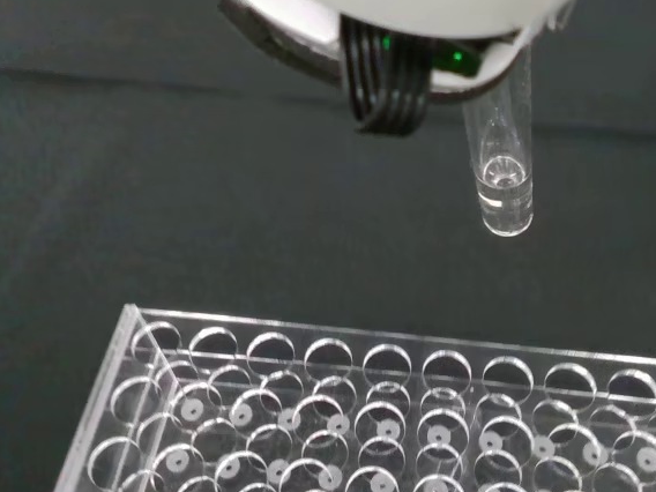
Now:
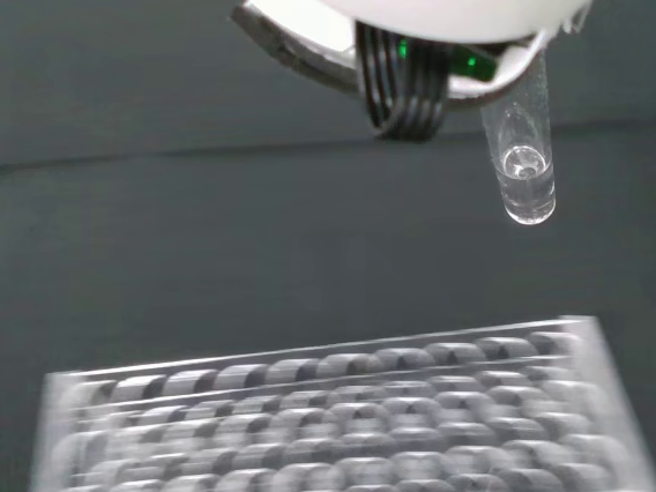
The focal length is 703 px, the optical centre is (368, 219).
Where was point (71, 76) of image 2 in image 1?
[197, 2]
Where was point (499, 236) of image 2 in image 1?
[637, 254]
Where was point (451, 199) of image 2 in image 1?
[585, 202]
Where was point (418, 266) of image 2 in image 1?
[538, 269]
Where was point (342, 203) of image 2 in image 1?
[461, 185]
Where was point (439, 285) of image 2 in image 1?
[559, 296]
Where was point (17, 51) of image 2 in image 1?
out of view
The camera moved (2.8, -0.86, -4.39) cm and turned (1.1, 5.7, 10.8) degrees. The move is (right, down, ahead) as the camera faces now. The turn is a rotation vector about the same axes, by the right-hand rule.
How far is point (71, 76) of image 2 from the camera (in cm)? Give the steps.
In image 1: (197, 2)
Lens distortion: small
With the camera's turn undone = (197, 2) rotated by (-1.1, -5.7, -10.8) degrees = (84, 53)
Parallax in y = 53 - 76 = -23 px
Pixels from centre = 53 - 219 = -166 px
Depth = (focal length * move down - pixels from centre * move ahead) / parallax = (703 * (-0.86) - (-166) * (-4.39)) / (-23) = (-604.58 - 728.74) / (-23) = -1333.32 / (-23) = 58.0 cm
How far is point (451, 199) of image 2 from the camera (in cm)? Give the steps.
In image 1: (585, 202)
Lens distortion: small
With the camera's turn undone = (585, 202) rotated by (-1.1, -5.7, -10.8) degrees = (505, 183)
Parallax in x = 505 - 451 = 54 px
Pixels from centre = 505 - 368 = 137 px
Depth = (focal length * move right - pixels from centre * move ahead) / parallax = (703 * 2.8 - 137 * (-4.39)) / 54 = (1968.4 - (-601.43)) / 54 = 2569.83 / 54 = 47.6 cm
